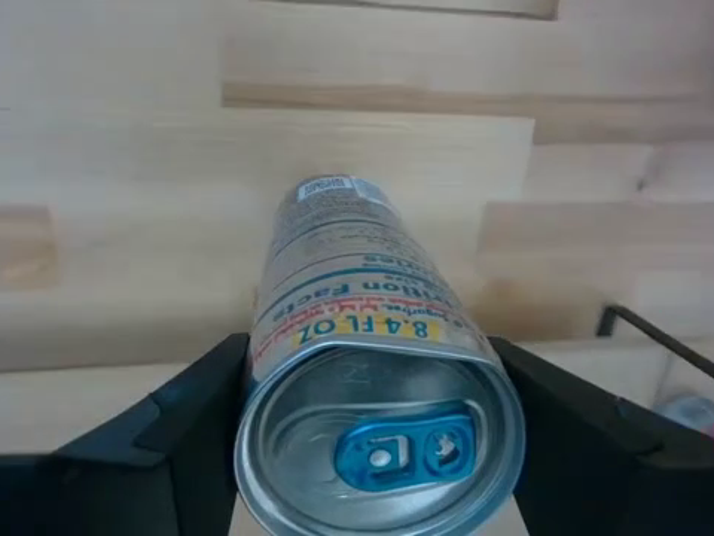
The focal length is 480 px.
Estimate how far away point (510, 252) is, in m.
0.274
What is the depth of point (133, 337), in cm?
25.4
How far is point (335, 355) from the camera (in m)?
0.078
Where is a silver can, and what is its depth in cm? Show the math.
Pixel: (381, 447)
Edges: (249, 355), (496, 355)
Apparent size = 496 - 249 = 247 px
Actual size ≈ 4.1 cm
Depth = focal length · actual size / apparent size = 480 · 4.1 / 247 = 8.0 cm
